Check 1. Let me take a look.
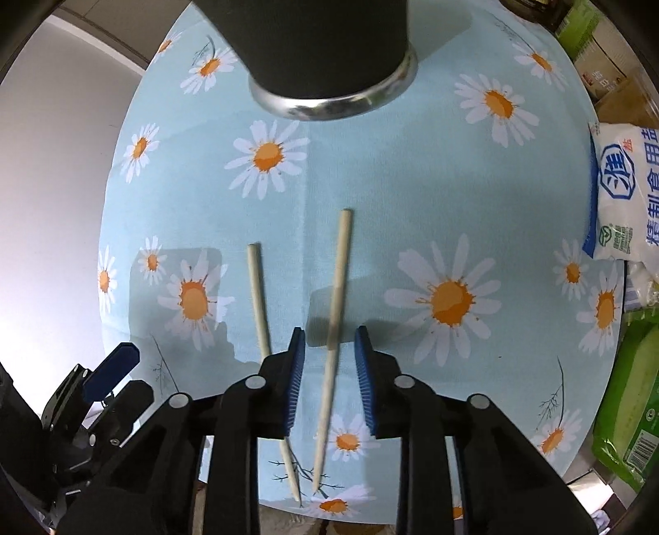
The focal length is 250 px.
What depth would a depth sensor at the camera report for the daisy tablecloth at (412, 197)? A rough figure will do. 12 cm.
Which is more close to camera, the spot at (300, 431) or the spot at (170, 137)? The spot at (300, 431).
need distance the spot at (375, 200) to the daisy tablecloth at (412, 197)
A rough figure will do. 2 cm.
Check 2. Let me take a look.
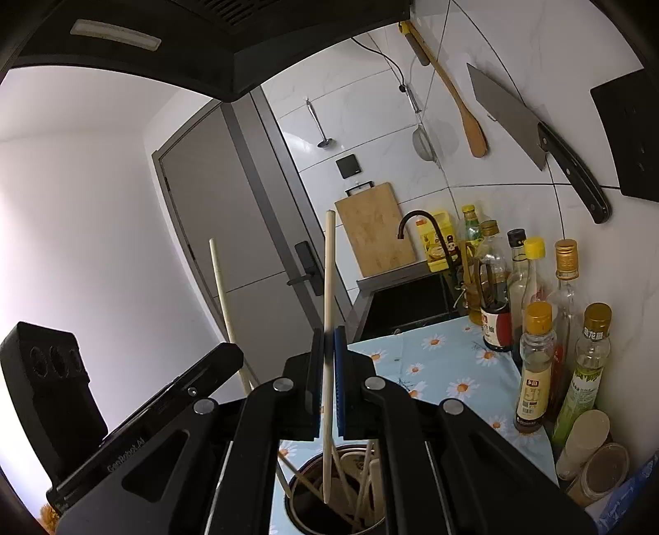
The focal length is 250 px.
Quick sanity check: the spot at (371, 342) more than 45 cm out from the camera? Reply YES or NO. YES.
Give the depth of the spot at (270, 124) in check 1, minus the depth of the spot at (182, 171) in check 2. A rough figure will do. -115 cm.
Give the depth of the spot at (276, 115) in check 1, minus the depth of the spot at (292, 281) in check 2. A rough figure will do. -112 cm.
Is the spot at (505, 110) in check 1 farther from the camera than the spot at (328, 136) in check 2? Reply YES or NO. NO.
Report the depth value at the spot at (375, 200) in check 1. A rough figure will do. 13 cm.
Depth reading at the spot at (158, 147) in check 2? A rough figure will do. 127 cm.
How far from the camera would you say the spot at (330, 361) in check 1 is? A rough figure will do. 13 cm.
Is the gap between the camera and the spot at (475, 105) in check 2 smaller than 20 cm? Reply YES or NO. NO.
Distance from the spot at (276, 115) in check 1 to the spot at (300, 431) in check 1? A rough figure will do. 20 cm.
